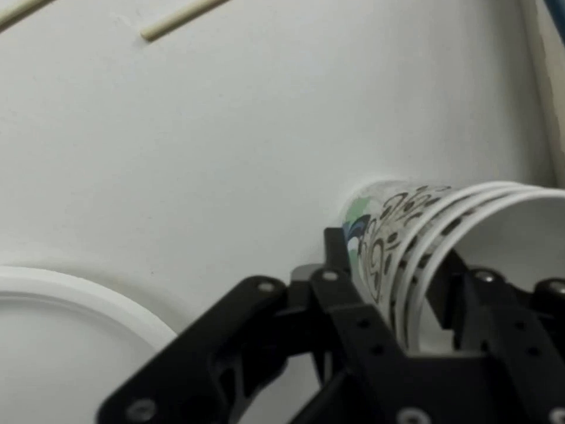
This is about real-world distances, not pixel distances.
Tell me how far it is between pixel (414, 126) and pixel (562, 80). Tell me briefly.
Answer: Estimated: 81 mm.
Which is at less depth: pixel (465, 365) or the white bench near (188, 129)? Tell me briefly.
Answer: Pixel (465, 365) is nearer the lens.
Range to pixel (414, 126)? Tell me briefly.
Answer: Around 265 mm.
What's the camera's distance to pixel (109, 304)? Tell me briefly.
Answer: About 242 mm.
